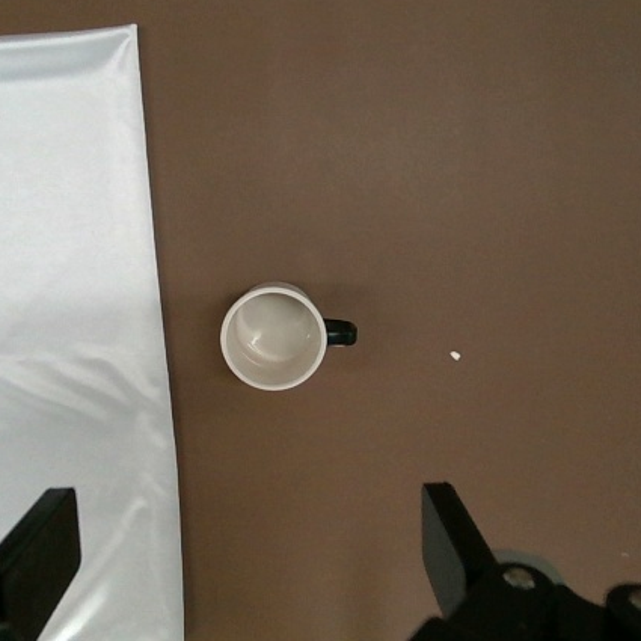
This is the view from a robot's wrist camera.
> find the forward offset of the cup from the fingertips along the gripper's pointing direction
In centimetres, please. A rough figure will do.
about 44cm
> If the jaws kept going straight ahead, would they pass within 3.4cm of the cup? True or false?
false
